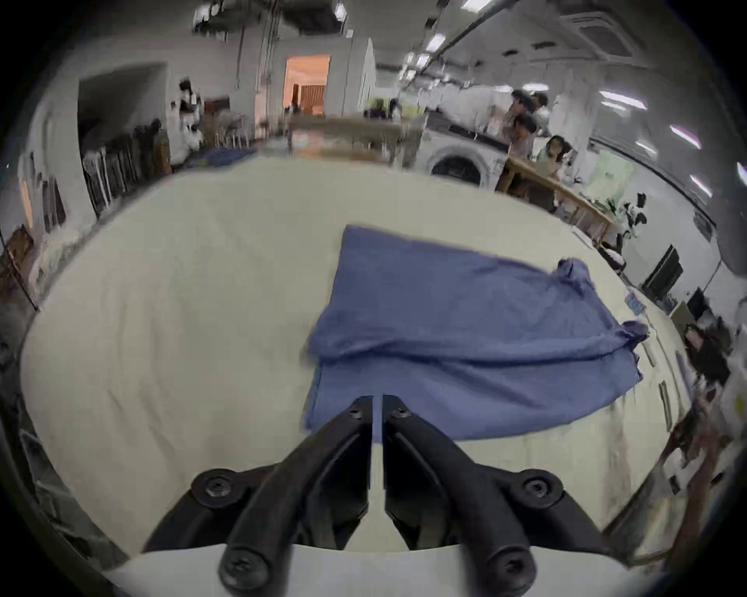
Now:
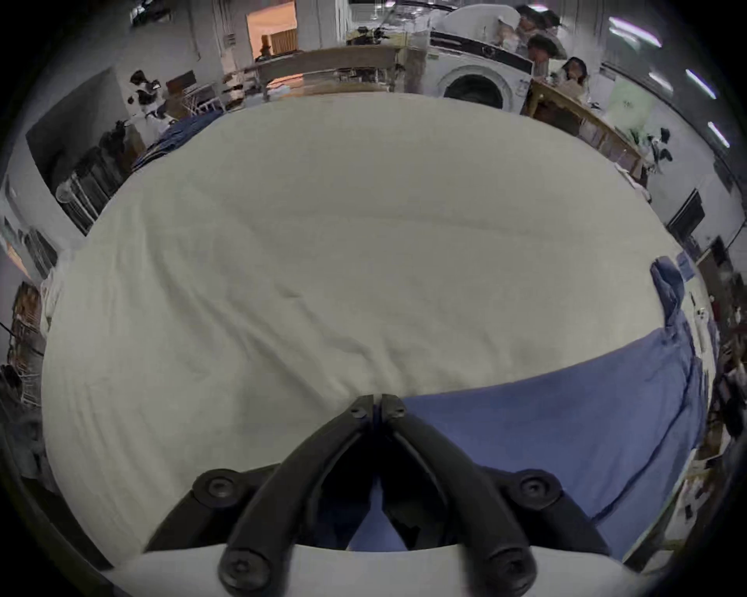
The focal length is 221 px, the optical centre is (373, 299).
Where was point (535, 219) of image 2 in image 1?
[452, 243]
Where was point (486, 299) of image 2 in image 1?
[405, 267]
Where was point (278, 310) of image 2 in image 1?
[305, 255]
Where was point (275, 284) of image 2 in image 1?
[305, 246]
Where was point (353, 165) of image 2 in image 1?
[351, 207]
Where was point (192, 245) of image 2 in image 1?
[254, 224]
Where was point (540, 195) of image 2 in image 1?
[464, 234]
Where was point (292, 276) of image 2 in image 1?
[314, 245]
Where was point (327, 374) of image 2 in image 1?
[324, 278]
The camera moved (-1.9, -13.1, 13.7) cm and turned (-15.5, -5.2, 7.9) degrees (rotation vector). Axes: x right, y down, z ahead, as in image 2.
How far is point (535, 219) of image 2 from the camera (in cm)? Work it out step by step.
Same point in image 1: (452, 243)
Lens distortion: too large to triangulate
Estimated depth ≈ 18.3 cm
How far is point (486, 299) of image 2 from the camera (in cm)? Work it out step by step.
Same point in image 1: (405, 267)
Lens distortion: too large to triangulate
Estimated depth ≈ 14.0 cm
